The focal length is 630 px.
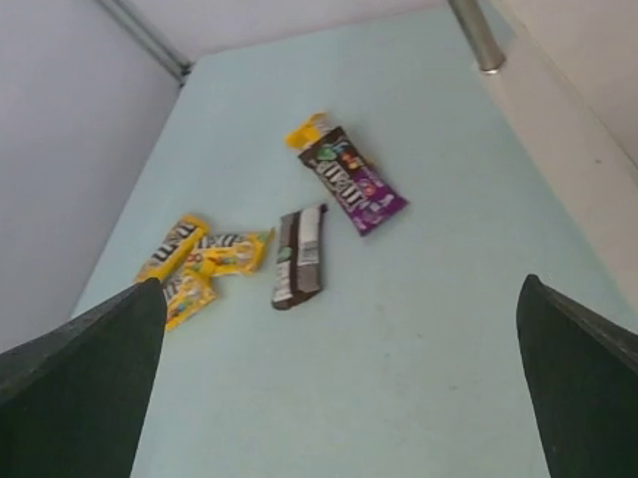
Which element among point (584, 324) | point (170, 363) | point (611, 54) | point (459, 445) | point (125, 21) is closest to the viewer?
point (584, 324)

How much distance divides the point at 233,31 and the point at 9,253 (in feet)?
1.574

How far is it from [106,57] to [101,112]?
0.094 m

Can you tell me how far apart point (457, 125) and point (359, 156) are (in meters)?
0.115

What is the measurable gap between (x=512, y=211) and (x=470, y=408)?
0.197m

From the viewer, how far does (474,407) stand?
53.7 cm

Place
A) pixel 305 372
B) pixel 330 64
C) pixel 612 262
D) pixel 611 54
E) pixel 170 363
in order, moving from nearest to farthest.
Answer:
pixel 611 54, pixel 612 262, pixel 305 372, pixel 170 363, pixel 330 64

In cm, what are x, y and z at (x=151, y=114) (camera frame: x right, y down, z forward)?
(-29.4, -22.1, 111.4)

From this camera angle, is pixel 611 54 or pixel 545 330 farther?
pixel 611 54

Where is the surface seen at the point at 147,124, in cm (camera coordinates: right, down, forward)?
(-30.0, -20.2, 110.7)

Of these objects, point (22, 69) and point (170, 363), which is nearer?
point (170, 363)

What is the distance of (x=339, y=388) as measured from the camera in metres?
0.617

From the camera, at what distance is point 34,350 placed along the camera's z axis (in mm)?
100

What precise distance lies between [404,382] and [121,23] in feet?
2.593

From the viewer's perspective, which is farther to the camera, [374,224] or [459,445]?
[374,224]

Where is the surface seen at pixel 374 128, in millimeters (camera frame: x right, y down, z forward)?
(69, -136, 768)

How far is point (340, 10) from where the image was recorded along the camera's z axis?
0.894 metres

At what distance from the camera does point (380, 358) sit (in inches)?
24.00

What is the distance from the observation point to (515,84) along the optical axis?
0.601 m

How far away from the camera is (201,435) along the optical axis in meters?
0.680

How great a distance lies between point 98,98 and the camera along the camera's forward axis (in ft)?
3.373

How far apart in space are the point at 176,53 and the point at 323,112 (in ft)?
1.351

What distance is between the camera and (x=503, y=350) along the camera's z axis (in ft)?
1.794
